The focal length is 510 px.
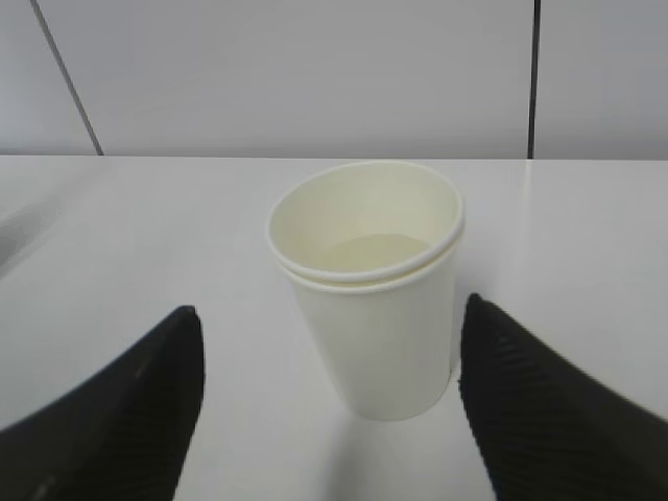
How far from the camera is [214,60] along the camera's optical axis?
414 millimetres

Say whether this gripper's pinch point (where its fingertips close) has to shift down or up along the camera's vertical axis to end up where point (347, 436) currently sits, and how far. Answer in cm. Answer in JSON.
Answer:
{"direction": "down", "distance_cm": 6.0}

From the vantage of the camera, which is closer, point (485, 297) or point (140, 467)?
point (140, 467)

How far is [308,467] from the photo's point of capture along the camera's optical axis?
205 mm

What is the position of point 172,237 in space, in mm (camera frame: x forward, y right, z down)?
(365, -116, 4)

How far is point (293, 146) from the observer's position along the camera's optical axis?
441 mm

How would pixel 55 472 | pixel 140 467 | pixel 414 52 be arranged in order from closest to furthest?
1. pixel 55 472
2. pixel 140 467
3. pixel 414 52

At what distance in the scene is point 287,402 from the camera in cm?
23.2

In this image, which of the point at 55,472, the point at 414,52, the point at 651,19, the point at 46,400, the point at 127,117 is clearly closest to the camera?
the point at 55,472

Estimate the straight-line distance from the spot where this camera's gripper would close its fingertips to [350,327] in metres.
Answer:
0.05

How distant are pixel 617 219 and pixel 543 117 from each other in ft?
0.32

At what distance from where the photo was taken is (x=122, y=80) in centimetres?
45.8

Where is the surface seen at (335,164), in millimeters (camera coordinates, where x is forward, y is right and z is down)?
(411, -1, -54)

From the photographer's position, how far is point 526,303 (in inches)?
10.02

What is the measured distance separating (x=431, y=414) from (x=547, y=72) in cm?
24.0

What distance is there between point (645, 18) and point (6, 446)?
36.3 cm

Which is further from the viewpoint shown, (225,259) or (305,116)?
(305,116)

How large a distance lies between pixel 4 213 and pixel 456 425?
42.0cm

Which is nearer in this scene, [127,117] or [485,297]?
[485,297]

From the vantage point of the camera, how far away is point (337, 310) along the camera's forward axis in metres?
0.17

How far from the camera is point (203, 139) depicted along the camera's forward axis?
1.537 ft

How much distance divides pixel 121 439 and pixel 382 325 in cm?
10.5

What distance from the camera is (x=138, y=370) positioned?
0.09 metres

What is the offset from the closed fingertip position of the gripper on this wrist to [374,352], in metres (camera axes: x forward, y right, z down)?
(0.060, 0.015, 0.017)

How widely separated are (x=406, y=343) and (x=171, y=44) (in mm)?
344

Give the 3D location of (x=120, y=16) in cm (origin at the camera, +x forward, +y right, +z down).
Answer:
(41.8, -17.5, -17.5)

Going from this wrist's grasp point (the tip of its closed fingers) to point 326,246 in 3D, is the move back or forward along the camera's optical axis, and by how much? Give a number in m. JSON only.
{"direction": "forward", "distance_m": 0.105}
